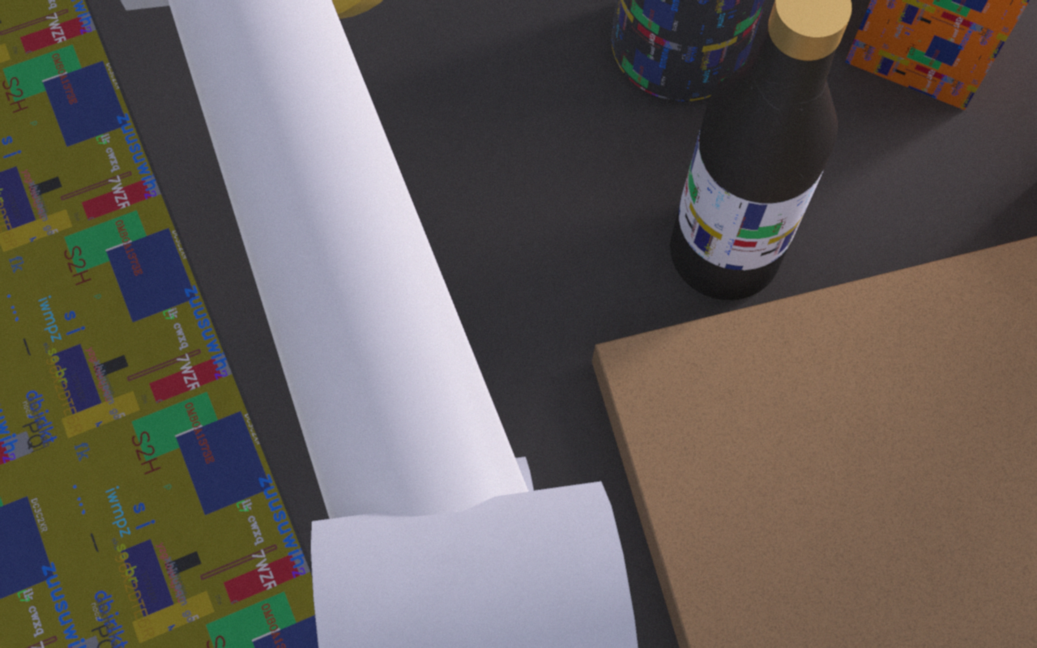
Determine whether the bottle at pixel (760, 154) is positioned farther from the camera than point (139, 479). (yes/no)
Answer: No.
Which is farther out, point (320, 19) or point (813, 471)?
Answer: Point (813, 471).
Is point (293, 432) more distant from the camera than 160 cm? (yes/no)
Answer: No.
I'd like the distance from the camera to point (880, 396). Use centimeters.
Answer: 75.6 cm.
farther from camera: point (723, 489) than point (328, 23)? (yes/no)
Answer: Yes.
What is the Euclidean distance between point (293, 432) and the bottle at pixel (760, 154) (centimeters)?
Answer: 27.6 cm.
